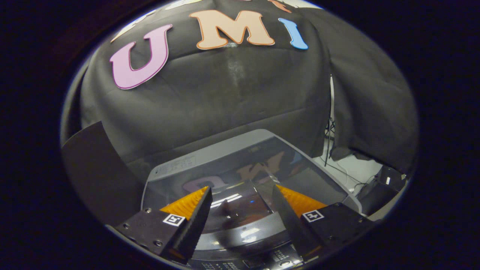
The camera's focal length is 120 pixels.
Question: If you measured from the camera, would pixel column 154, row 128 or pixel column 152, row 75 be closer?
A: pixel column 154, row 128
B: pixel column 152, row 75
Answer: B

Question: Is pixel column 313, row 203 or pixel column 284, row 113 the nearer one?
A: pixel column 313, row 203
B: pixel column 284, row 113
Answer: A

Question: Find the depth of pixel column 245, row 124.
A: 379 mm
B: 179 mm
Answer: A

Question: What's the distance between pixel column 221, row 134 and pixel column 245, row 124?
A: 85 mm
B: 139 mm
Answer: A

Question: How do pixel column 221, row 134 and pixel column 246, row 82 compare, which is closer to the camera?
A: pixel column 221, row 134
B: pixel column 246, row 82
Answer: B

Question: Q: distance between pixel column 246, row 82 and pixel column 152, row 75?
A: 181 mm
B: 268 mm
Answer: B

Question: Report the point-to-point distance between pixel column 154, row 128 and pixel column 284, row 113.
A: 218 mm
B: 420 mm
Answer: B

